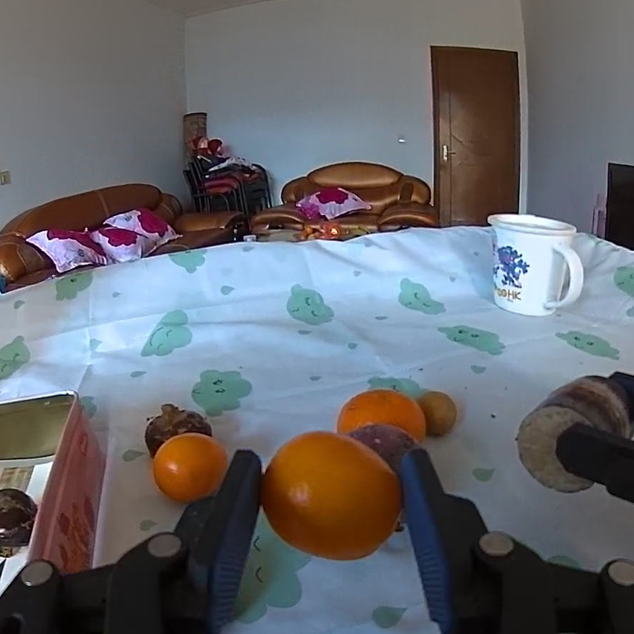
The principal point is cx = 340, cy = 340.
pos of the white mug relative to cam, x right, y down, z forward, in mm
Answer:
(206, -94, 398)
